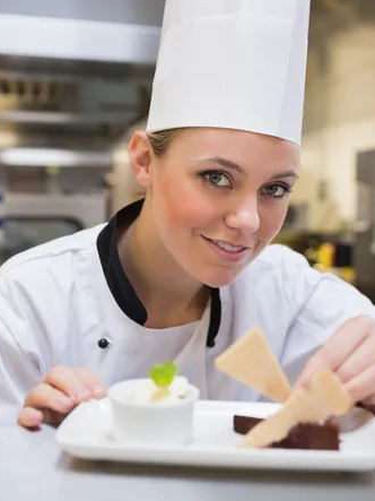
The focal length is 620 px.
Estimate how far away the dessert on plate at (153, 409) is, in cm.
59.0
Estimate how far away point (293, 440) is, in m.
0.59
